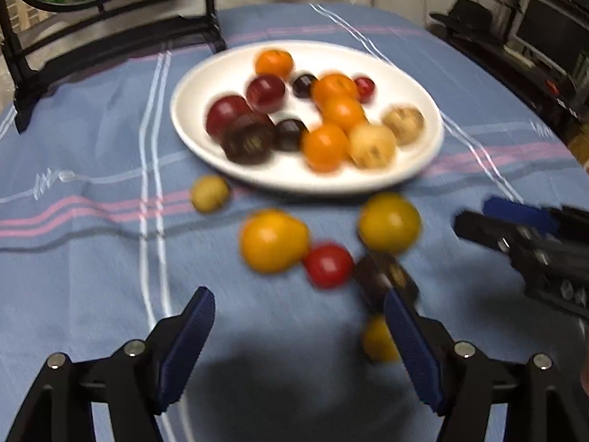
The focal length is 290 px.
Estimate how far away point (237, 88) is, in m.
0.29
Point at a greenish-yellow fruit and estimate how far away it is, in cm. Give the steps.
Location: (388, 221)
Edge pixels: (367, 202), (410, 247)
Span in the image = √((410 - 367)² + (247 - 202)²) = 62 px
Physical span ≈ 4.0 cm
Depth = focal length × physical span / span in the image = 290 × 4.0 / 62 = 18.7 cm
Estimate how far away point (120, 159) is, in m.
0.23
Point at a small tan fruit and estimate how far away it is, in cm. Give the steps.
Location: (209, 193)
Edge pixels: (194, 208), (224, 179)
Span in the image = √((224 - 194)² + (208 - 179)²) = 42 px
Physical span ≈ 2.9 cm
Depth = focal length × physical span / span in the image = 290 × 2.9 / 42 = 20.0 cm
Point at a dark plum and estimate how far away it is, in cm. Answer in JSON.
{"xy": [381, 278], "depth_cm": 13.9}
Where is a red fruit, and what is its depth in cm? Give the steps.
Location: (328, 265)
Edge pixels: (306, 273), (352, 257)
Span in the image = √((352 - 306)² + (273 - 257)²) = 49 px
Physical span ≈ 2.7 cm
Depth = focal length × physical span / span in the image = 290 × 2.7 / 49 = 16.0 cm
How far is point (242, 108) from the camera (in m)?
0.22
